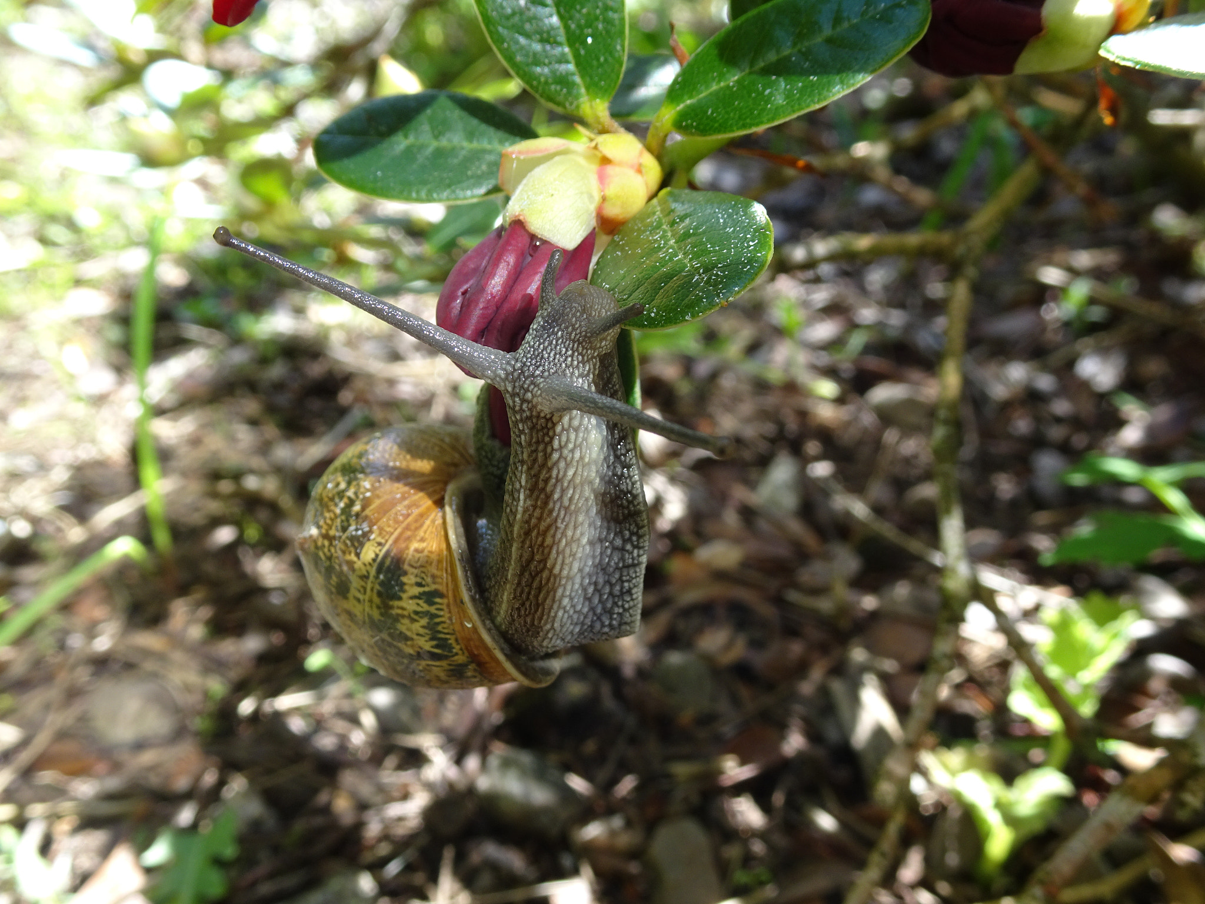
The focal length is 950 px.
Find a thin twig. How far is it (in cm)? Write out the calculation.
Pixel: (981, 580)
Edge pixels: (815, 462), (1085, 724)
Size in pixels = √((1085 - 815)² + (724 - 462)²) = 376 px
Real size ≈ 7.8 cm
Depth = focal length · real size / size in pixels = 950 · 7.8 / 376 = 19.7 cm
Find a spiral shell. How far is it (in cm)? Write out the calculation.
Pixel: (409, 562)
Edge pixels: (363, 441), (455, 687)
Size in pixels = √((455 - 363)² + (687 - 441)²) = 263 px
Real size ≈ 3.3 cm
Depth = focal length · real size / size in pixels = 950 · 3.3 / 263 = 11.9 cm
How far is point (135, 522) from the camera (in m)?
0.229
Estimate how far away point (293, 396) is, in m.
0.260
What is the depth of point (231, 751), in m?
0.186
